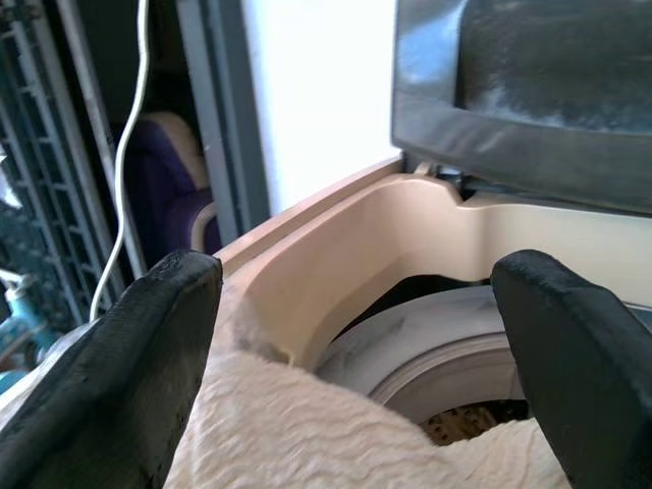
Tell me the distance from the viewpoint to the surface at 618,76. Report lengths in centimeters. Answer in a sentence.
The depth of the surface at 618,76 is 27.6 centimeters.
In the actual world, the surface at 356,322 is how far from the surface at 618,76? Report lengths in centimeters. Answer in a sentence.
The real-world distance between the surface at 356,322 and the surface at 618,76 is approximately 26.0 centimeters.
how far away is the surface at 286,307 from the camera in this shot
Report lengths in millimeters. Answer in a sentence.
The camera sees the surface at 286,307 at a depth of 257 millimeters.
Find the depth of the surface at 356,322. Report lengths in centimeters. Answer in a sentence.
The surface at 356,322 lies at roughly 35.1 centimeters from the camera.
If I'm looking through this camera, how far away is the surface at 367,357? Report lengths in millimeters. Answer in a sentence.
The surface at 367,357 is at a depth of 343 millimeters.
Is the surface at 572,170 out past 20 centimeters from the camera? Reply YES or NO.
YES
